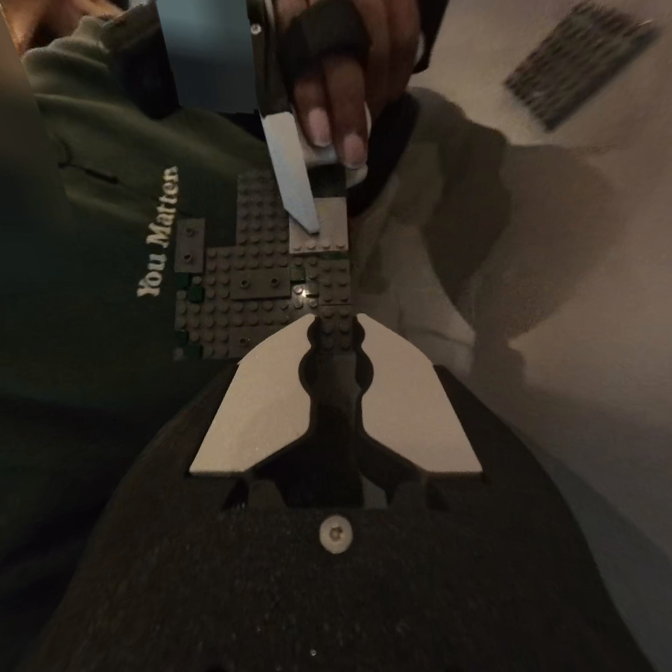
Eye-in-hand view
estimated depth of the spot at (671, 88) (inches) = 4.7
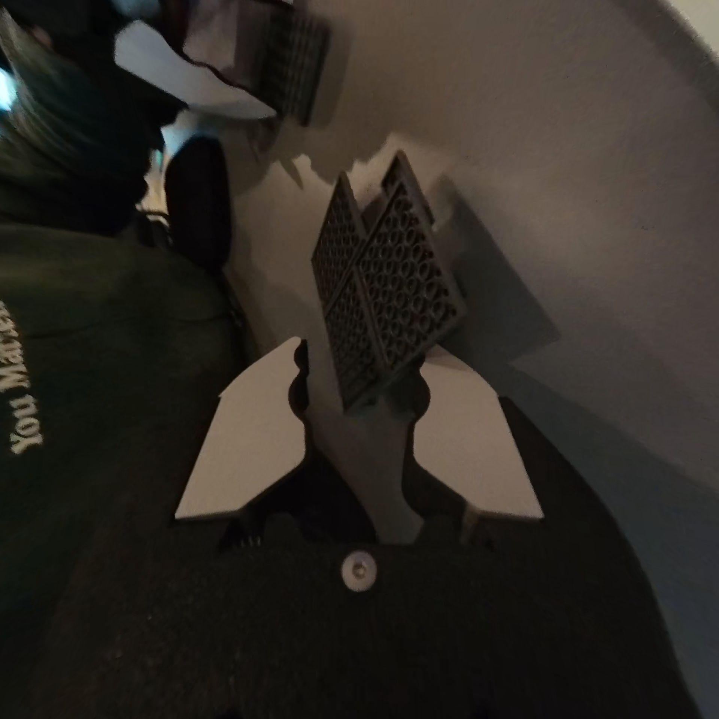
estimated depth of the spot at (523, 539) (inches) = 2.3
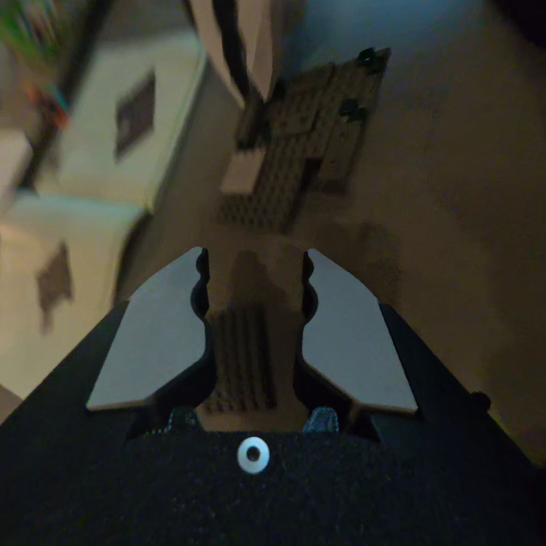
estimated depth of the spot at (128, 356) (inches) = 2.7
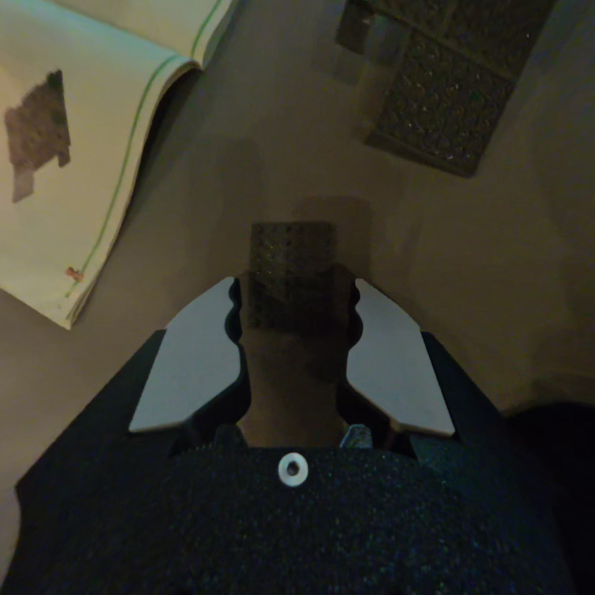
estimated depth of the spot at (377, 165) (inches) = 5.9
